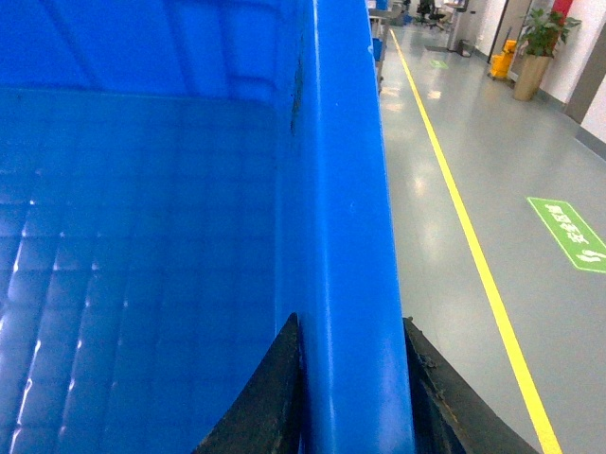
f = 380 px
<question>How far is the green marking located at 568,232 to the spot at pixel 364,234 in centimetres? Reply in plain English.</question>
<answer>~247.4cm</answer>
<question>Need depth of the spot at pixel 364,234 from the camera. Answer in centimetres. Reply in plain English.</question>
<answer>It's about 7.6cm away.</answer>
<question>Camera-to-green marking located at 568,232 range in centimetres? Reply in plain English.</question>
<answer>Approximately 209.9cm.</answer>
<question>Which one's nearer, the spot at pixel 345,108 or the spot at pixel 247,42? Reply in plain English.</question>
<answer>The spot at pixel 345,108 is closer to the camera.</answer>
